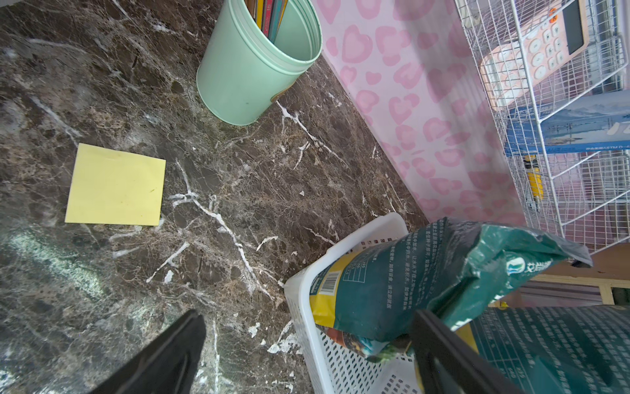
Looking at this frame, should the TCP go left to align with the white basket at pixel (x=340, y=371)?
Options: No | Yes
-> No
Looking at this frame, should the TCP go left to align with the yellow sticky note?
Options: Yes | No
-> Yes
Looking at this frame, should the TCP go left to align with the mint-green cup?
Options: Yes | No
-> Yes
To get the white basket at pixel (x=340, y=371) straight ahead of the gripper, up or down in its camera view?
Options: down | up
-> down
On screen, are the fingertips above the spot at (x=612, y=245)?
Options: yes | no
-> no
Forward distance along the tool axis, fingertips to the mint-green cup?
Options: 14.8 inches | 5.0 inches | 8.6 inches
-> 8.6 inches
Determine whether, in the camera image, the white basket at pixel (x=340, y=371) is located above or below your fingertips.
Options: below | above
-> below
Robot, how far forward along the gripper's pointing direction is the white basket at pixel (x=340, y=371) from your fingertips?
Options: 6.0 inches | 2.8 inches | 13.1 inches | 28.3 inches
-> 6.0 inches
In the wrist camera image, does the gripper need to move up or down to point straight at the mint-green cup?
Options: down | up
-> up
